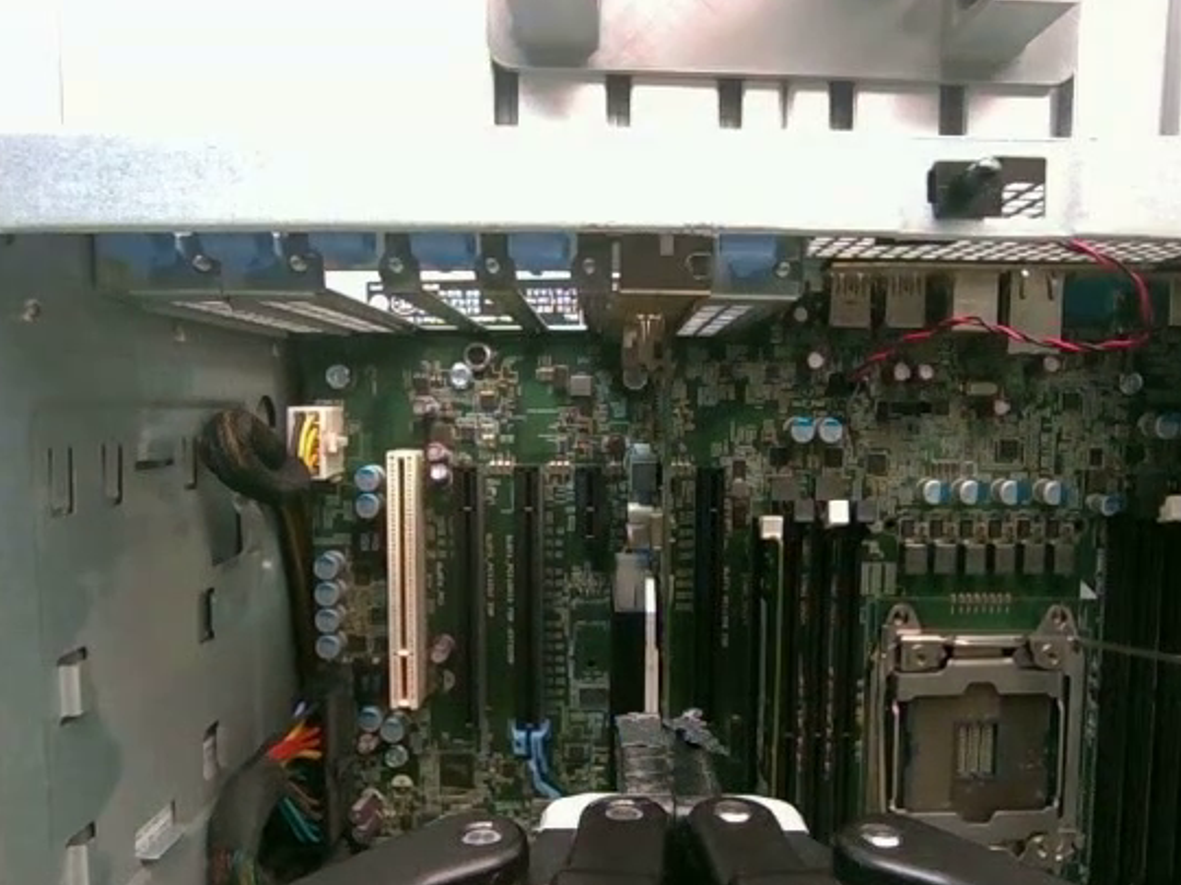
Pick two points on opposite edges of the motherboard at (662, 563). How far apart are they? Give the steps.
Actual span ≈ 27.5 cm
Edge pixels: (318, 553), (1107, 577)
Span in pixels = √((1107 − 318)² + (577 − 553)²) = 789 px
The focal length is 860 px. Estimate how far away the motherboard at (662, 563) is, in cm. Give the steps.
Depth = focal length × actual span / span in pixels = 860 × 27.5 / 789 = 30.0 cm
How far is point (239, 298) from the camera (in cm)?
18.9
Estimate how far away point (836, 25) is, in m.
0.30
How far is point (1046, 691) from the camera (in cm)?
29.8
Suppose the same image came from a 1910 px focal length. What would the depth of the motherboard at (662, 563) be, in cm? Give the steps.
Depth = focal length × actual span / span in pixels = 1910 × 27.5 / 789 = 66.6 cm
